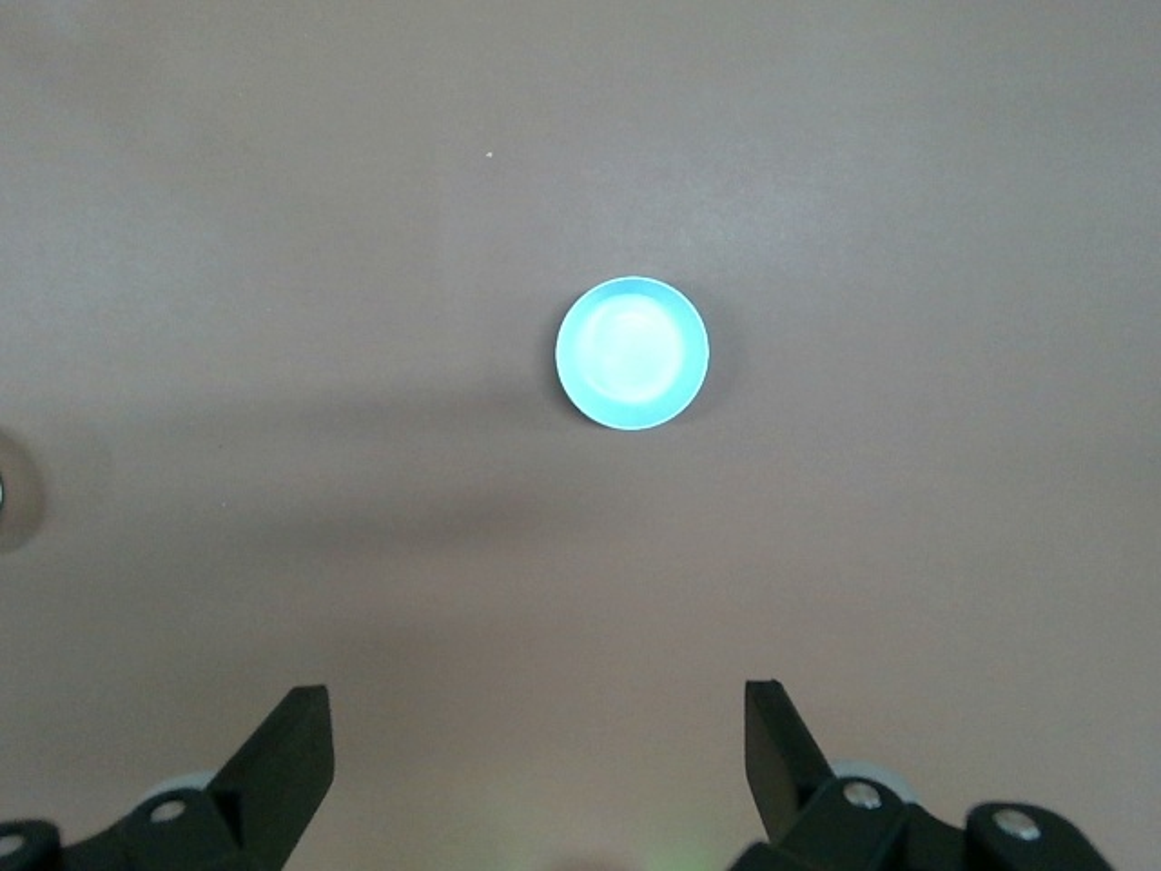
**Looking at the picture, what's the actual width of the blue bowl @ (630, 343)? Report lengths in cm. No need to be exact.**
12

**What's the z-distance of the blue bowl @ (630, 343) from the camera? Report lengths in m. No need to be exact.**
0.59

